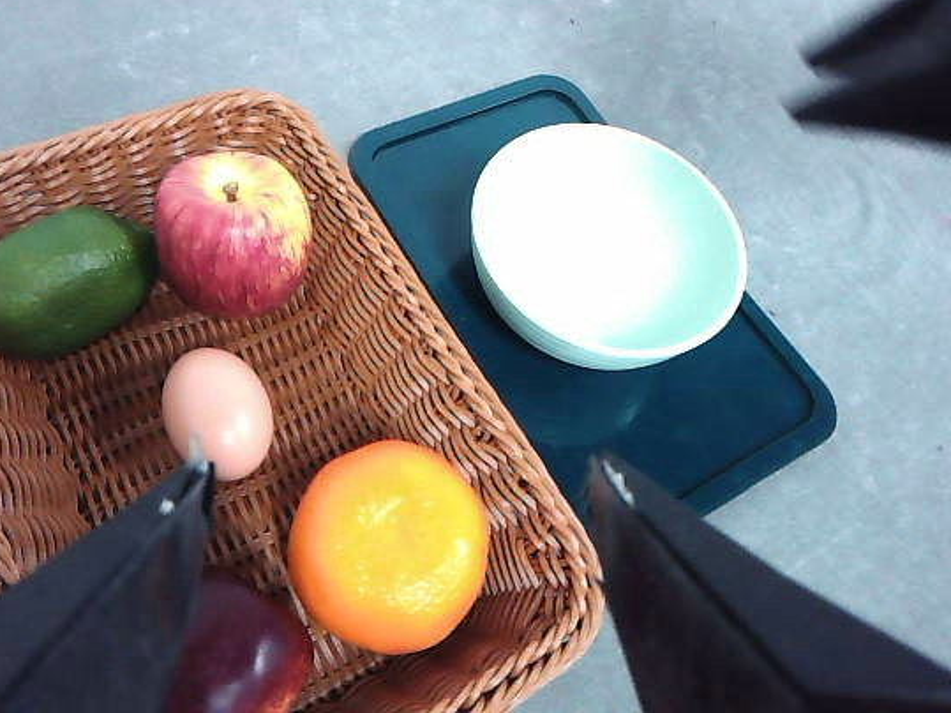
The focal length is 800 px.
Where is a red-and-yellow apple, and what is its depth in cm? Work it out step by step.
Location: (232, 232)
Opposite edges: (233, 150), (233, 316)
Apparent size = 316 - 150 = 166 px
Physical size ≈ 7.6 cm
Distance from the camera = focal length × physical size / apparent size = 800 × 7.6 / 166 = 36.6 cm
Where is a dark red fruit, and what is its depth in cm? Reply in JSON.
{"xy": [242, 650], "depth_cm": 26.8}
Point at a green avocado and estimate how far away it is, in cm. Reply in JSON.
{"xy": [57, 281], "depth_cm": 33.6}
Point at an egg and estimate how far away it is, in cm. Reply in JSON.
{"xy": [219, 412], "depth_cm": 32.7}
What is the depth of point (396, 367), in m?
0.366
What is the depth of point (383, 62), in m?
0.517
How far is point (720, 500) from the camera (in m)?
0.390
